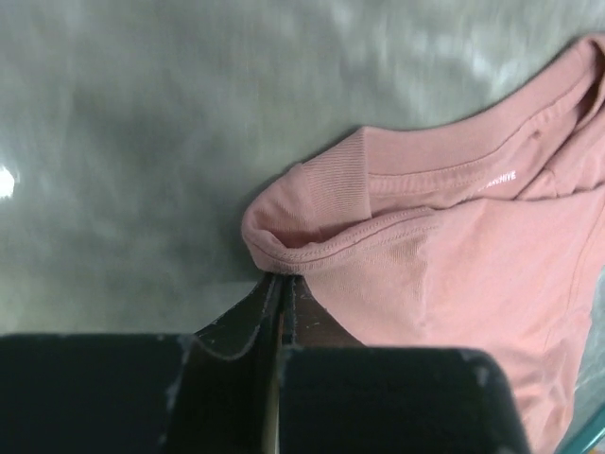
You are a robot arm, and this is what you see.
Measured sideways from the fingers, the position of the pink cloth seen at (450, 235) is 8.3 cm to the right.
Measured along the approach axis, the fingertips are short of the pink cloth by 3.9 cm.
